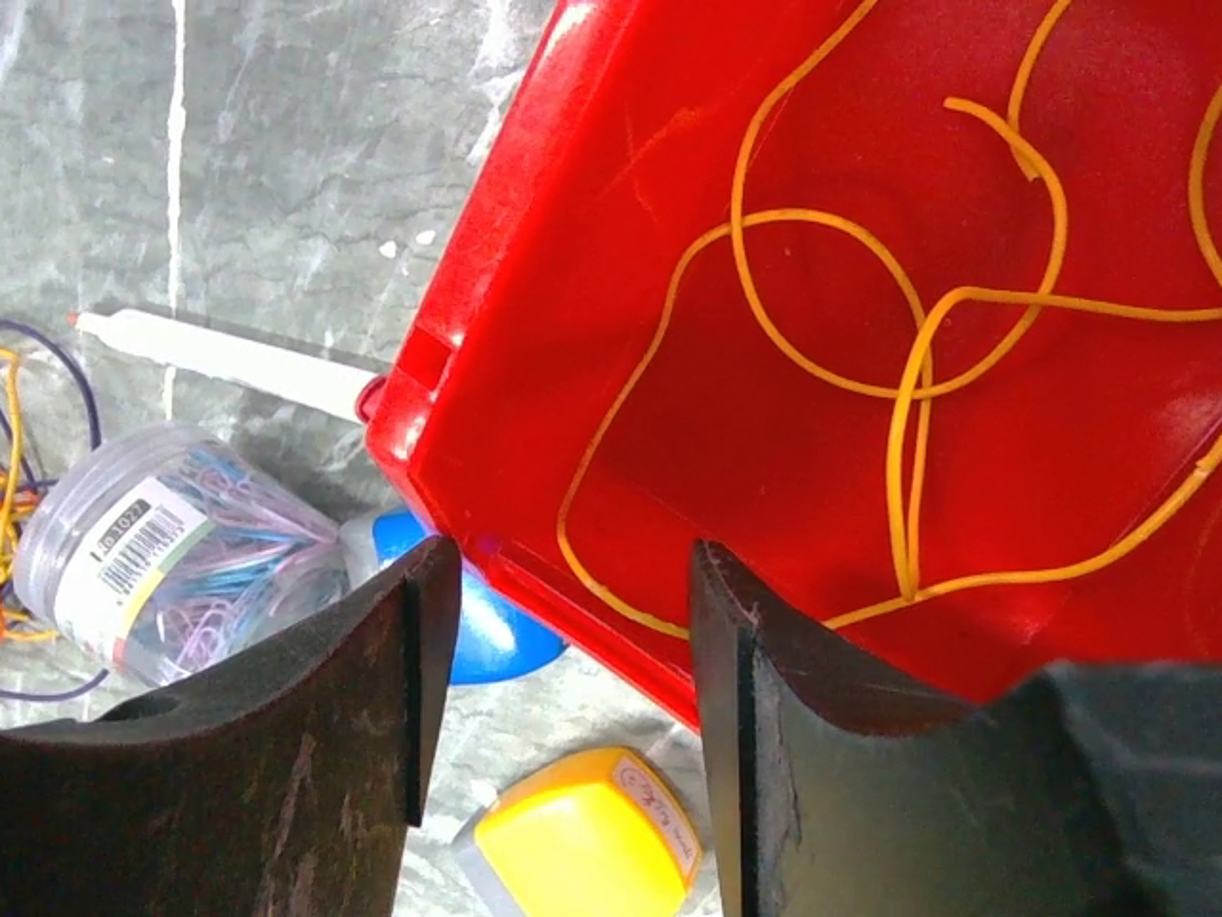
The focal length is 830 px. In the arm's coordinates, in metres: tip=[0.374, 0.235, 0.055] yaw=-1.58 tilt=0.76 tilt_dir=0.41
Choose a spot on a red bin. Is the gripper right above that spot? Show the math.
Red bin: at (545, 363)
Spot straight below the gripper: (623, 522)
Offset right in the image ≈ 0.000 m
Offset up in the image ≈ 0.035 m
Image right, in the arm's axes = (cos(yaw), sin(yaw)) = (cos(-1.58), sin(-1.58)) = (-0.009, -1.000)
Image up, in the arm's axes = (-sin(yaw), cos(yaw)) = (1.000, -0.009)
Move = offset right · image right + offset up · image up = 0.000 · (-0.009, -1.000) + 0.035 · (1.000, -0.009) = (0.035, 0.000) m
New position = tip + move = (0.374, 0.235) + (0.035, 0.000) = (0.409, 0.235) m
Distance to move = √(0.035² + 0.000²) = 0.035 m
Lined up (within 0.02 m)? 0.035 ≥ 0.02, so no
